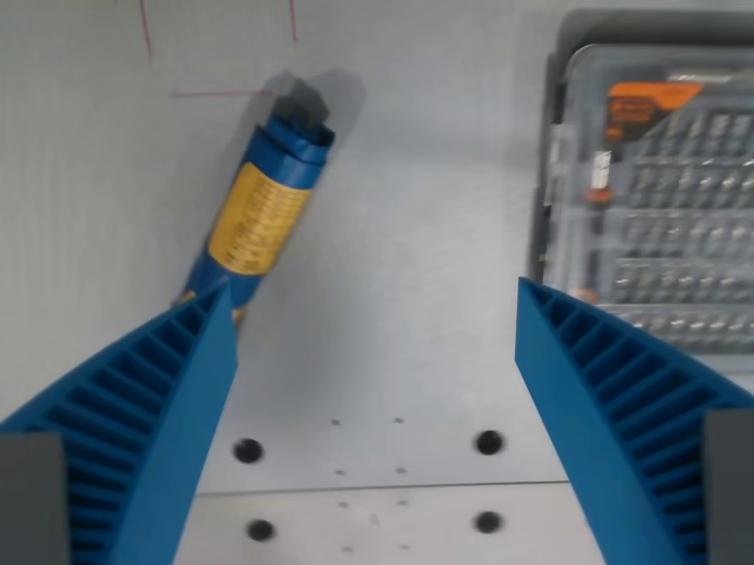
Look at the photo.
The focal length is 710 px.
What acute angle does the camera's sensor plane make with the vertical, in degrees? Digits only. 63
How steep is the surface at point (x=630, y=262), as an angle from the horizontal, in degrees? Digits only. 1
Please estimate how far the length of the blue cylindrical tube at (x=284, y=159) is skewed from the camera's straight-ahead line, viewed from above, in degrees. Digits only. 29
